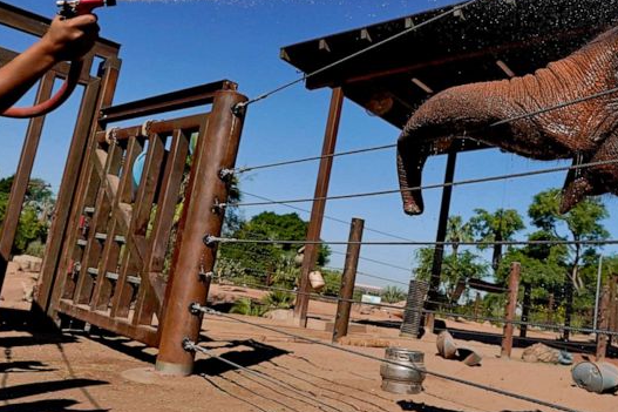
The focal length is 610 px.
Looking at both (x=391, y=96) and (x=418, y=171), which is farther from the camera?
(x=391, y=96)

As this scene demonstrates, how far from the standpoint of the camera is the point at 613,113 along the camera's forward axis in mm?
2963

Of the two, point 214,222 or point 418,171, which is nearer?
point 418,171

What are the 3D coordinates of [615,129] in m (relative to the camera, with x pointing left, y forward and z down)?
(-1.49, 2.94, -0.37)

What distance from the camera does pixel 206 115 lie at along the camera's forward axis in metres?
4.70

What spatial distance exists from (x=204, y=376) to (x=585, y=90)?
122 inches

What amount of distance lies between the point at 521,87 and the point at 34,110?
93.0 inches

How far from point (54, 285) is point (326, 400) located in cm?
351

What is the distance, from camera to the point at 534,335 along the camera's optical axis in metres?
23.0

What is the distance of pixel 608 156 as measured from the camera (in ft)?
9.65

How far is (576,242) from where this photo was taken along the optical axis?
6.05 ft

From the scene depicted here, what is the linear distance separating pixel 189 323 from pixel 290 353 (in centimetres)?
230

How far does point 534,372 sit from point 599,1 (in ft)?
17.6

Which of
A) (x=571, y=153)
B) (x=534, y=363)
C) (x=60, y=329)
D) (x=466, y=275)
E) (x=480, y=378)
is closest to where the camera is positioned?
(x=571, y=153)

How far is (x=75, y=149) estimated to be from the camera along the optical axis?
6.61m

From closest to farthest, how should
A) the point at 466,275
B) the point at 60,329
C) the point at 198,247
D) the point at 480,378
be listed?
the point at 198,247
the point at 60,329
the point at 480,378
the point at 466,275

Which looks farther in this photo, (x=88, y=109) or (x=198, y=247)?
(x=88, y=109)

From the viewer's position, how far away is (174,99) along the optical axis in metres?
5.30

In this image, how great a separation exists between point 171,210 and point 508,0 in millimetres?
5612

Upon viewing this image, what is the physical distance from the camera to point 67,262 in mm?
6295

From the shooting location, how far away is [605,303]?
50.0 ft

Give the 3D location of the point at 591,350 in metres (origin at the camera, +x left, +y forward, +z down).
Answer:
(-7.33, 15.36, 3.74)

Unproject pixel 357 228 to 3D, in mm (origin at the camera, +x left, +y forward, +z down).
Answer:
(-868, 10883, 409)
